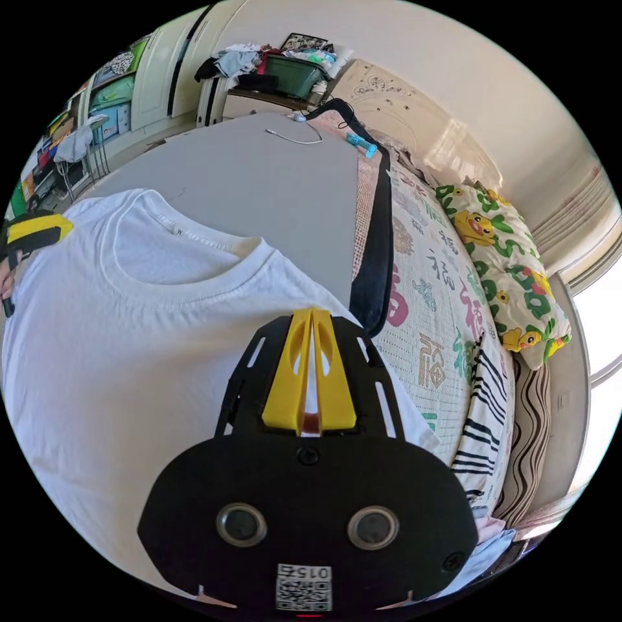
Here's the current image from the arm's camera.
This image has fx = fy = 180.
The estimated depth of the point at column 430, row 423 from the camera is 238 millimetres.
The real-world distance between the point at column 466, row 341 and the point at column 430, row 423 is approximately 256 millimetres.
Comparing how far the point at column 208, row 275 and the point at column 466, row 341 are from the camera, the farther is the point at column 466, row 341.
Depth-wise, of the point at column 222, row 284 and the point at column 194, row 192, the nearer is the point at column 222, row 284.
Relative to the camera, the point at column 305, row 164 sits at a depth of 379 millimetres.
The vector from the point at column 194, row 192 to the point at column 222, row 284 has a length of 192 millimetres.
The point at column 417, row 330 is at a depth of 299 millimetres.
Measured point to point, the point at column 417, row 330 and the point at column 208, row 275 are 337 millimetres apart.
